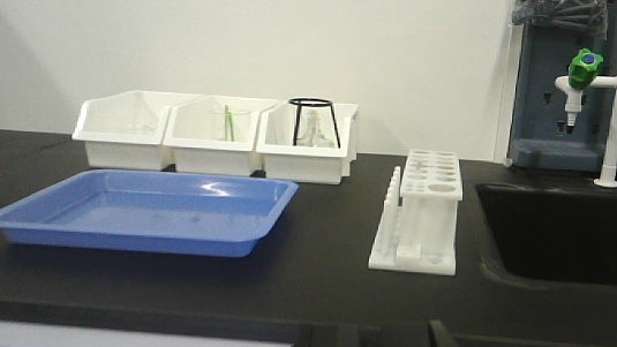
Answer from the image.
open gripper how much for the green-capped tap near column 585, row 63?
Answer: 41 mm.
